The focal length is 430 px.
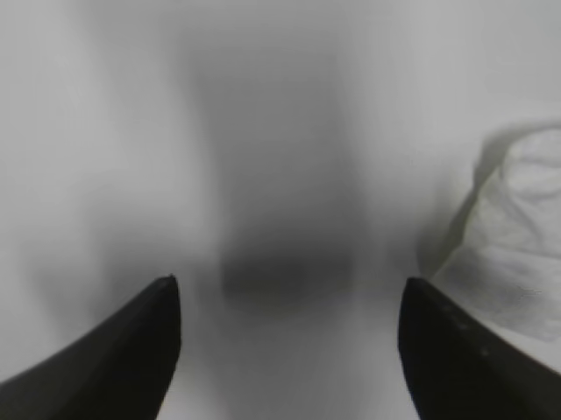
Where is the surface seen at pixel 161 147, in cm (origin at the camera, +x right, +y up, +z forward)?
(-3.3, 1.4, 11.6)

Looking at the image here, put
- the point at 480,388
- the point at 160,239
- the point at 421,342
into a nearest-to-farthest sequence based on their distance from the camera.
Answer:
the point at 480,388, the point at 421,342, the point at 160,239

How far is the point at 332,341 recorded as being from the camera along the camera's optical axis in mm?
149

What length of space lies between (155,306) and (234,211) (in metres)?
0.037

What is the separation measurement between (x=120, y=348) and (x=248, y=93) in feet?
0.225

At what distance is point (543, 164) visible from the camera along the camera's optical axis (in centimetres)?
11.5

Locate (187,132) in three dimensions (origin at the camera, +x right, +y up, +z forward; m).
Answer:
(-0.026, 0.018, 0.116)

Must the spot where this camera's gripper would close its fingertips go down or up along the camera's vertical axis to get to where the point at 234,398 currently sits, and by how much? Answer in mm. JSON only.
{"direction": "down", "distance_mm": 38}

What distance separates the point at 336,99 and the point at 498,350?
7.2 cm

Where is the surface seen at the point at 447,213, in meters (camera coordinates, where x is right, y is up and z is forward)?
(0.052, -0.005, 0.136)

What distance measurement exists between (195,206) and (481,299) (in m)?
0.096

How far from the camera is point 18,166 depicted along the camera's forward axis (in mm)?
113

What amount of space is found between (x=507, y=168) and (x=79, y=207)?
117 mm

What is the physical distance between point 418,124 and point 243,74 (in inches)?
2.04

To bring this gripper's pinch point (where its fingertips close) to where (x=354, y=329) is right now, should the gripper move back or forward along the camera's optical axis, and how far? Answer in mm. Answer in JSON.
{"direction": "forward", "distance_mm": 29}

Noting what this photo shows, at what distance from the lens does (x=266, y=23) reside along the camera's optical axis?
10.9 cm

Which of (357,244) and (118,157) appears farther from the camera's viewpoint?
(357,244)

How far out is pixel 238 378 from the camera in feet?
0.490

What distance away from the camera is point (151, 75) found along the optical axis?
0.109 meters

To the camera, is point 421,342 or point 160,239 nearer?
point 421,342

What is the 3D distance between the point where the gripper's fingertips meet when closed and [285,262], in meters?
0.019

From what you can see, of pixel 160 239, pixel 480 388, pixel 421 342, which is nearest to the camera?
pixel 480 388

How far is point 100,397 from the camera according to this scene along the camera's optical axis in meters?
0.073

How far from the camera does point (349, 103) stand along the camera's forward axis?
119mm

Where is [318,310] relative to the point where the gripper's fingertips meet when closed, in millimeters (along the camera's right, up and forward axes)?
(10, -5, 24)

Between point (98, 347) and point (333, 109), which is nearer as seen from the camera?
point (98, 347)

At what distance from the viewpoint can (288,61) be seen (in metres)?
0.113
